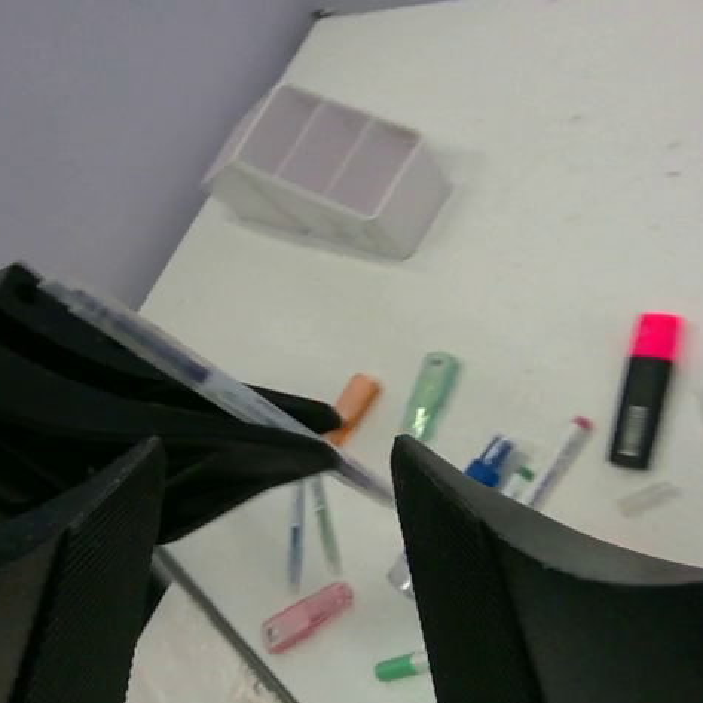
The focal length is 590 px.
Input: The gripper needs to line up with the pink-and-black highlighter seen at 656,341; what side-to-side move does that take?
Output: Should be 24.5 centimeters to the right.
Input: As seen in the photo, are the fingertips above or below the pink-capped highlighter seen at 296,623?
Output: In the photo, the fingertips are above the pink-capped highlighter seen at 296,623.
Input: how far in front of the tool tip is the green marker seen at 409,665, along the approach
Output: Still 1.5 centimeters.
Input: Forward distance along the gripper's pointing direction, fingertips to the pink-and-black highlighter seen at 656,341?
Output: 17.3 centimeters ahead.
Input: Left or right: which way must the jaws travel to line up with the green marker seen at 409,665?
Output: That's right.
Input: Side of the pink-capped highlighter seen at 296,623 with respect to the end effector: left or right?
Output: Right!
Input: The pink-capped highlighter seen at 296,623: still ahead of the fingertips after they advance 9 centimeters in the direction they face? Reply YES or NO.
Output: NO
